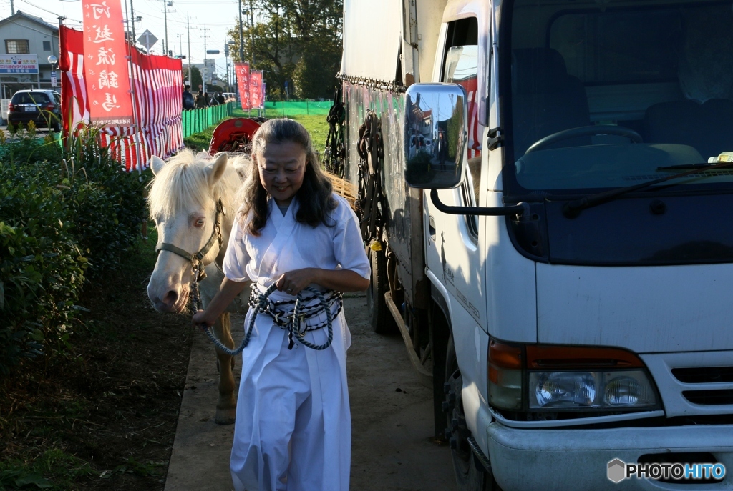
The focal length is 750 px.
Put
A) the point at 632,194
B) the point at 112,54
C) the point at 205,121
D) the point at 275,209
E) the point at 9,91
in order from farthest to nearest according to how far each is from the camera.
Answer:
1. the point at 9,91
2. the point at 205,121
3. the point at 112,54
4. the point at 275,209
5. the point at 632,194

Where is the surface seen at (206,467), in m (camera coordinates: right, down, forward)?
(-0.88, 1.22, 4.10)

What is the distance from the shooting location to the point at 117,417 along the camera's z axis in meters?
4.66

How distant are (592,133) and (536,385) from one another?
0.90 meters

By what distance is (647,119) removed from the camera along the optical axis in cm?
267

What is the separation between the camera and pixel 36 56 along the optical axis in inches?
2660

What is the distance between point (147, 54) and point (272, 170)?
12139 millimetres

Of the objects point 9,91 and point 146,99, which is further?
point 9,91

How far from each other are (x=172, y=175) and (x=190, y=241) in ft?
1.20

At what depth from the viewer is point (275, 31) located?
6156 cm

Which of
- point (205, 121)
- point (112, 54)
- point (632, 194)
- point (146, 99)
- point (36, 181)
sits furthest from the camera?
point (205, 121)

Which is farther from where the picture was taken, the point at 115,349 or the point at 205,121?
the point at 205,121

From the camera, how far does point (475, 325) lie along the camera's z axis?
2.61m

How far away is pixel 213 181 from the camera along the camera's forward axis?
13.0ft

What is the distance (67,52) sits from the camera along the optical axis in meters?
8.59

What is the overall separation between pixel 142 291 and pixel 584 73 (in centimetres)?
599

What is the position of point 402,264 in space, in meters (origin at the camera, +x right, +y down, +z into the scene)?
(0.21, 0.11, 4.39)

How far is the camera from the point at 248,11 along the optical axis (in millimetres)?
62188

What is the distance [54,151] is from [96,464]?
5.13m

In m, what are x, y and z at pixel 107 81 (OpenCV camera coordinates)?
(-3.11, -1.98, 8.98)

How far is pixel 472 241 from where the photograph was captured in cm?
271

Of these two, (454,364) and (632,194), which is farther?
(454,364)

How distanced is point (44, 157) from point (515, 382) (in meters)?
7.65
